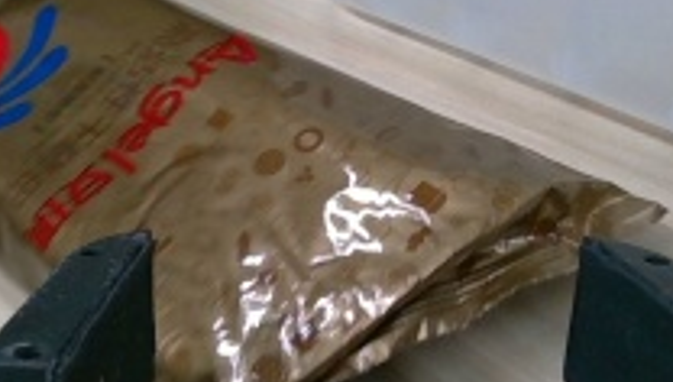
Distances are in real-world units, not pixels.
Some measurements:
how far between the spot at pixel (43, 179) and the spot at pixel (134, 380)
Say it as you would aloud.
Answer: Nine centimetres.
Determine whether the spot at pixel (312, 24) is positioned farther from the camera than the spot at pixel (490, 105).
Answer: Yes.
What's the distance to the spot at pixel (176, 92) from the camera position? Say it as you would aloud.
Answer: Sixteen centimetres.
At what distance from the camera does the spot at pixel (43, 179) appear? Say it as you would aloud.
Answer: Fifteen centimetres.
Please report the distance between the lens and the spot at pixel (88, 224). Say it as you would aloud.
Answer: Fourteen centimetres.
What's the z-distance of the spot at pixel (134, 380) from the camera? Say it as you would aloud.
Answer: Eight centimetres.
